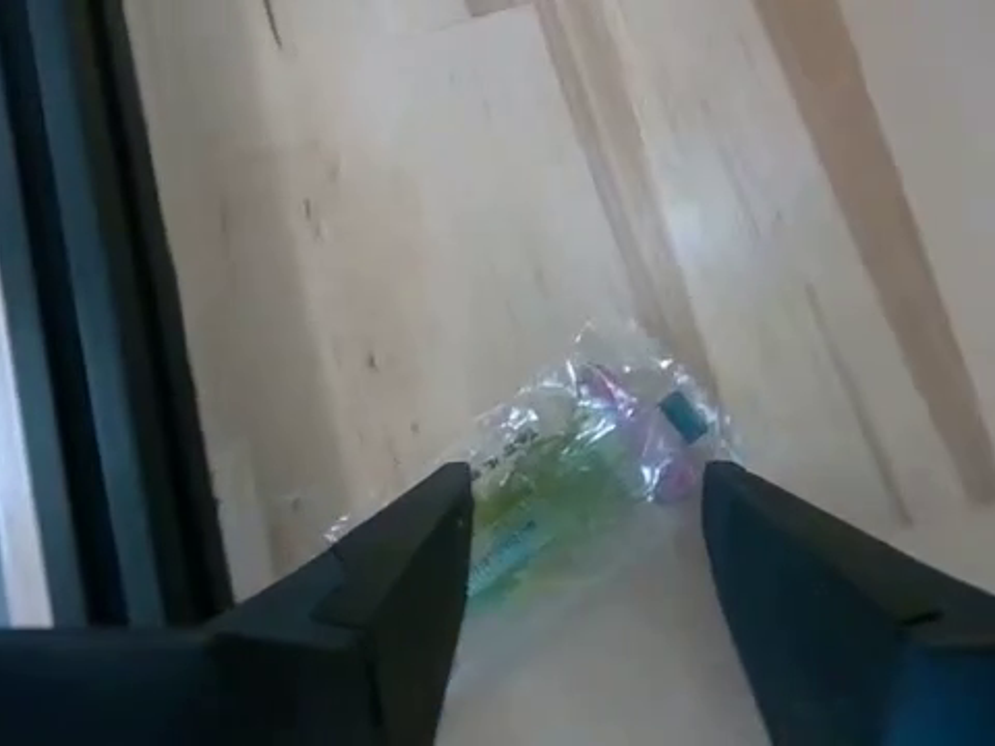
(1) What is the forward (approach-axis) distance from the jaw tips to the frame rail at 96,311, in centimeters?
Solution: About 2.1 cm.
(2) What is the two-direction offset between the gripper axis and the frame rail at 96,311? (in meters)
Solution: It's 0.090 m to the left and 0.025 m up.
